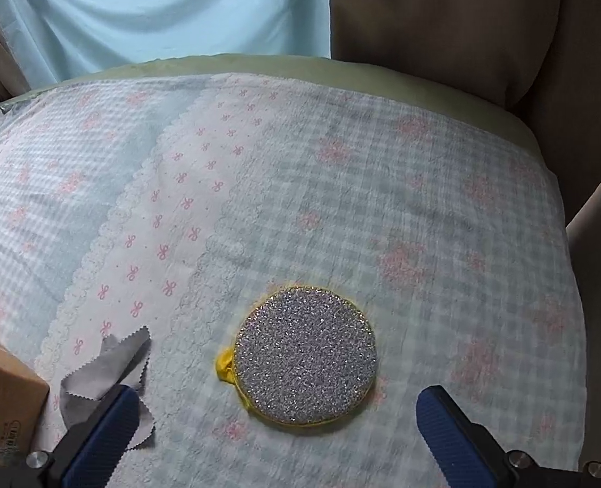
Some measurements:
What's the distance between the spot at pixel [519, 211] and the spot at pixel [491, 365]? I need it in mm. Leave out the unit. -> 191
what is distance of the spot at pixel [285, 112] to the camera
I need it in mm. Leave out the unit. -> 419
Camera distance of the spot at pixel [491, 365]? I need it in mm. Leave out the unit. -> 229
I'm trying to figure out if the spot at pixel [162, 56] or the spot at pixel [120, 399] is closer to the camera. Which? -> spot at pixel [120, 399]
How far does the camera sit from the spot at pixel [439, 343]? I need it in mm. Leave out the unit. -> 243
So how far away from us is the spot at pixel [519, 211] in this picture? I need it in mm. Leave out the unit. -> 319
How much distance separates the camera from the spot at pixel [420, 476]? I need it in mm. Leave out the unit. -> 184
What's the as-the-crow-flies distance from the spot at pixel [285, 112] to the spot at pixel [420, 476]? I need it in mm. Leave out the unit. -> 431
